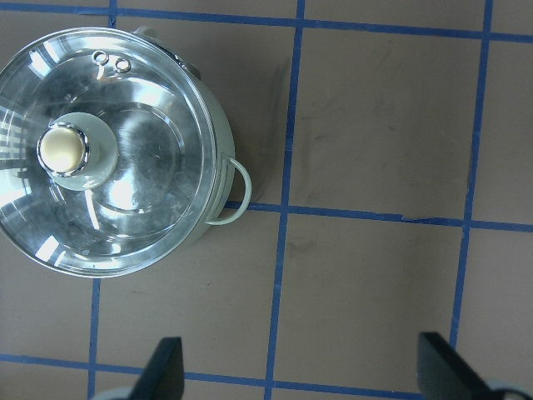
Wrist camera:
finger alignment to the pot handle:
0.061 m to the left, 0.015 m up
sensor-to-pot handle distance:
0.391 m
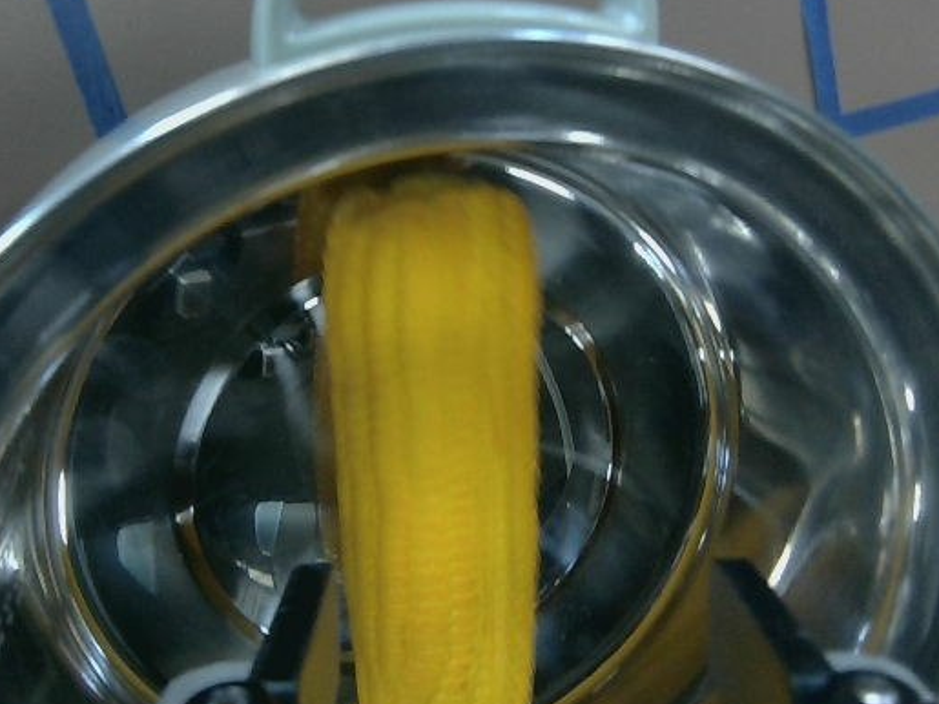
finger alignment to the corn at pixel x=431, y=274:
0.017 m to the left, 0.060 m up
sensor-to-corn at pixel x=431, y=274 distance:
0.180 m
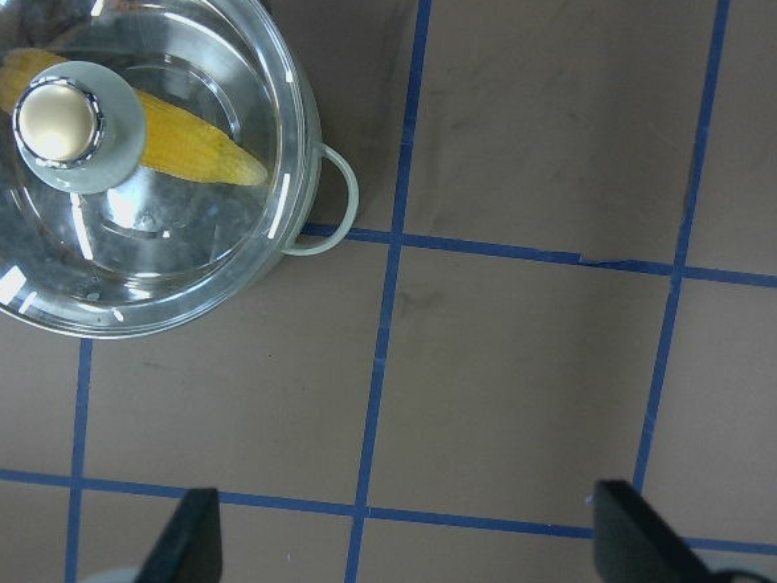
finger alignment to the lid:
0.137 m to the left, 0.118 m up
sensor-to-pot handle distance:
0.389 m
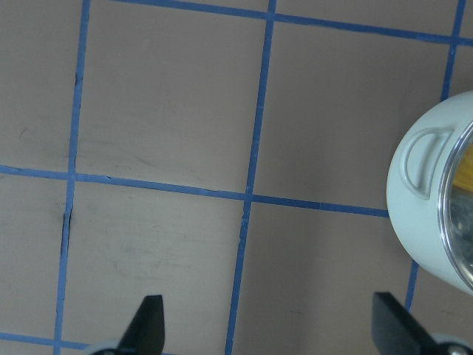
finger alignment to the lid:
0.199 m to the right, 0.044 m up
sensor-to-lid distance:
0.335 m
